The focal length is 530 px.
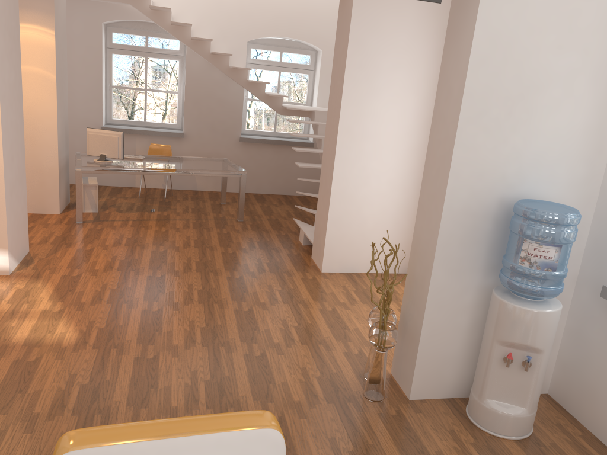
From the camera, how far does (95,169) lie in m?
6.69

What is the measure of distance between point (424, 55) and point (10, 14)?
4.00 m

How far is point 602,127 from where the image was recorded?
3.38 metres

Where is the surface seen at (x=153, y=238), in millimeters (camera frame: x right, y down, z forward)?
(-1863, 136, 6519)

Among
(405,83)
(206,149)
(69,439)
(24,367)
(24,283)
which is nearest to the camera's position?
(69,439)

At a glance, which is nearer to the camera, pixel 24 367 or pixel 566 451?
pixel 566 451

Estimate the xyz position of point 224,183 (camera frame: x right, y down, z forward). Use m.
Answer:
(-1.27, -0.70, 8.45)

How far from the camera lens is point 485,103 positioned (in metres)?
3.16

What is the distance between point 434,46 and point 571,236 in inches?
123

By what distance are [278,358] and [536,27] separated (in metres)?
2.84

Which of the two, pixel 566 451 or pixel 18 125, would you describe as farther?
pixel 18 125

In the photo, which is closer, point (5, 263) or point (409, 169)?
point (5, 263)

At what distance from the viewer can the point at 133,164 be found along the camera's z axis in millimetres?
7098

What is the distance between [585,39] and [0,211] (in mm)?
4899

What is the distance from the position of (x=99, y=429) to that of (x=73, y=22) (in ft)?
25.6

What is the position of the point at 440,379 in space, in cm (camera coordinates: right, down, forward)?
(96, 106, 368)

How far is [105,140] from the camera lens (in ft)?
23.1

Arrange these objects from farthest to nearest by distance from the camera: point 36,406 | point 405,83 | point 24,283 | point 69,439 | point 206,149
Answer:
point 206,149
point 405,83
point 24,283
point 36,406
point 69,439

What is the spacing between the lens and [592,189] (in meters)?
3.50

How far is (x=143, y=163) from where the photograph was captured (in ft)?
23.7

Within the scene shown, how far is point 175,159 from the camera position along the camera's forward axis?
7.80m

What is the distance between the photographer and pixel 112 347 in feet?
12.9

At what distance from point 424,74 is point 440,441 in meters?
3.76
